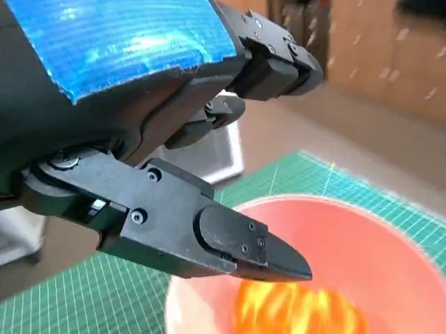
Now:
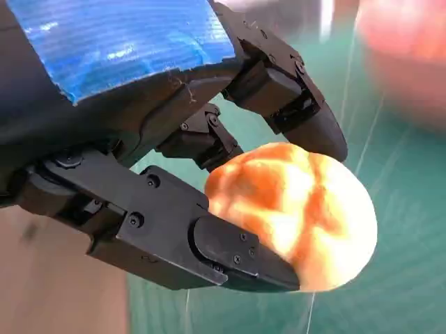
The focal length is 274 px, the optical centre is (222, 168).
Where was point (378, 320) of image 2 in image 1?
out of view
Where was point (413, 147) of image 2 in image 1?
out of view
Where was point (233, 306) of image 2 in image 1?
out of view
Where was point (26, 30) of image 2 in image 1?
moved
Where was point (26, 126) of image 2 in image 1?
on the gripper
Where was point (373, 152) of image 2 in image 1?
out of view
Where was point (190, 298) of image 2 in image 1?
out of view
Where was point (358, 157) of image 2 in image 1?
out of view
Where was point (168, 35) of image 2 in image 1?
moved
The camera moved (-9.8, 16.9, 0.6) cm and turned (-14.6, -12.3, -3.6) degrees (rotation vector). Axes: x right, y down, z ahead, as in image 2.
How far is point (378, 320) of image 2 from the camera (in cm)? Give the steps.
Match in image 1: out of view, so can't triangulate
Depth ≈ 15.8 cm
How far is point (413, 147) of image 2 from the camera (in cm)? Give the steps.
Match in image 1: out of view, so can't triangulate
Depth ≈ 23.9 cm
